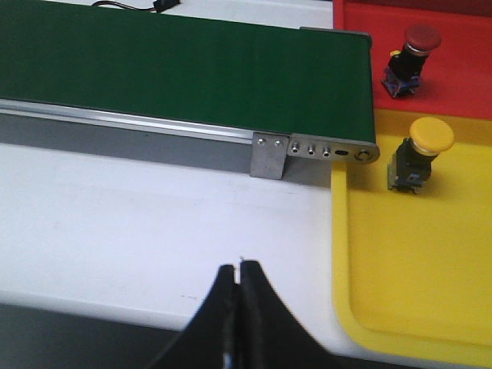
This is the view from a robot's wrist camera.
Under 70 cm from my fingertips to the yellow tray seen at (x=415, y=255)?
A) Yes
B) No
A) Yes
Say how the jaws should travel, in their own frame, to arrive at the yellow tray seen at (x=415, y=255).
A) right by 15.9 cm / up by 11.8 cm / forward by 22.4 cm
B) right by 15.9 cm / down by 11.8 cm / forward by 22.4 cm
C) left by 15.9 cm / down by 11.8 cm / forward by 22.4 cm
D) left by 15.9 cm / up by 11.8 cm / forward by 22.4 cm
B) right by 15.9 cm / down by 11.8 cm / forward by 22.4 cm
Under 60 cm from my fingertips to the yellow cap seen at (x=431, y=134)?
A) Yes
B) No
A) Yes
